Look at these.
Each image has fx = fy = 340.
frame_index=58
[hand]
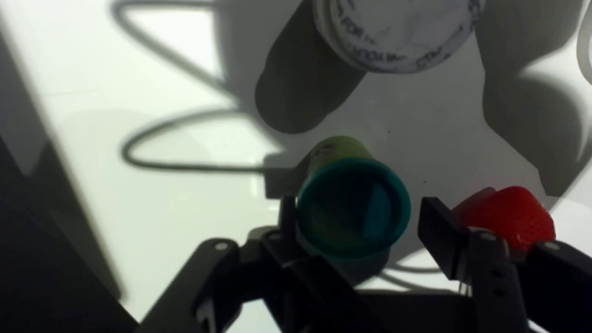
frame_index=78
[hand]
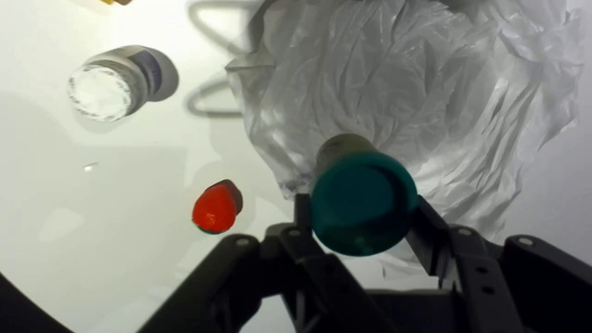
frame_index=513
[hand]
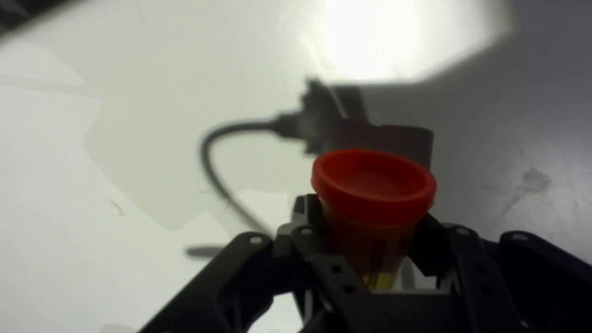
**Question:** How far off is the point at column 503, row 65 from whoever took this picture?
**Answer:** ~161 mm

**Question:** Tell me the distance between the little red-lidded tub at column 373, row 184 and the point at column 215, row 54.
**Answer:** ~115 mm

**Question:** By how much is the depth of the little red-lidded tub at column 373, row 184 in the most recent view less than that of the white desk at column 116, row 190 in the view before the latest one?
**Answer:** 210 mm

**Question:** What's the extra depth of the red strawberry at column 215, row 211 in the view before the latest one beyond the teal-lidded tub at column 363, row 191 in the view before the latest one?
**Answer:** ~171 mm

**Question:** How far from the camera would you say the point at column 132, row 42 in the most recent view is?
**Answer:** ~197 mm

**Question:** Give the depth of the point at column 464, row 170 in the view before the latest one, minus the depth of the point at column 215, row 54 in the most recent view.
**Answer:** 186 mm

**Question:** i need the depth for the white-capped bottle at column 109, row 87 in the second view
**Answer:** ~226 mm

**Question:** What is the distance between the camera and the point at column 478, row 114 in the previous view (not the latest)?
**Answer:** ~350 mm

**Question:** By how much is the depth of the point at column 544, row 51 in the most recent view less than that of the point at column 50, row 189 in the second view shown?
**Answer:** 187 mm

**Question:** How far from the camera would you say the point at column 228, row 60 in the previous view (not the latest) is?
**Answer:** ~309 mm

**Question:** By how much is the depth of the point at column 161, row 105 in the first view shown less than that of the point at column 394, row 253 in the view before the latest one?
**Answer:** 249 mm

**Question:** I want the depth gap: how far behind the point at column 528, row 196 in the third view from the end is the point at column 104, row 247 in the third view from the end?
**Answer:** ~35 mm

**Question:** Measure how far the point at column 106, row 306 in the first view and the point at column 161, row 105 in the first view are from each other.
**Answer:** ~161 mm

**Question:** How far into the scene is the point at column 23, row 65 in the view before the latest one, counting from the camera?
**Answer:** ~290 mm

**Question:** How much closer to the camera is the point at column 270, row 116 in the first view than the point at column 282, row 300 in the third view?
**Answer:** 36 mm

